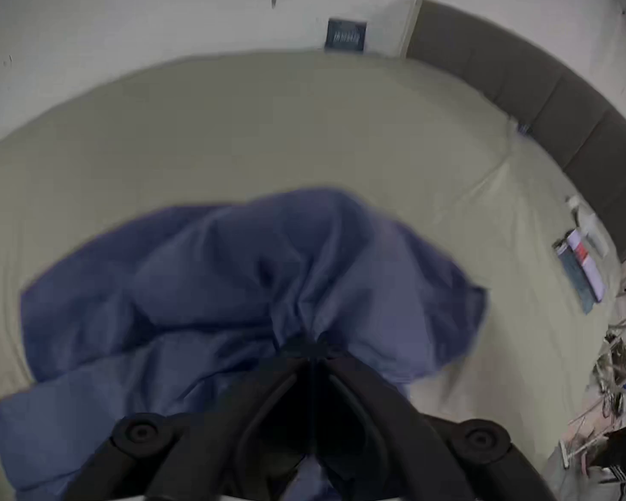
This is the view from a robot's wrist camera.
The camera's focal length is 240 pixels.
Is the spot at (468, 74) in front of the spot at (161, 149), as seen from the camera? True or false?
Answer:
false
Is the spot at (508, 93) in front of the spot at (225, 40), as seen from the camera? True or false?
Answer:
true
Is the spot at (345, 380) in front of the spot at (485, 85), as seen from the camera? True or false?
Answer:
true
